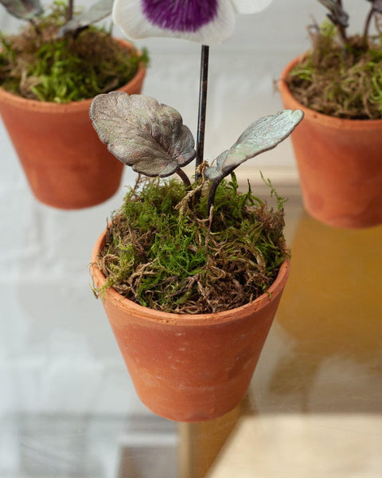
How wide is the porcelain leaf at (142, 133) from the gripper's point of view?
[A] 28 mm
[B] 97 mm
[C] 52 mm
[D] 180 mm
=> A
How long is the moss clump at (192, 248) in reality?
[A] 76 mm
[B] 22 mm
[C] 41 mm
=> A
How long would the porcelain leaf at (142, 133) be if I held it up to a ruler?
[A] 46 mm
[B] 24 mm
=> A
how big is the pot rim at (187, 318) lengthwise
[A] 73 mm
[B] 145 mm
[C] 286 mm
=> A
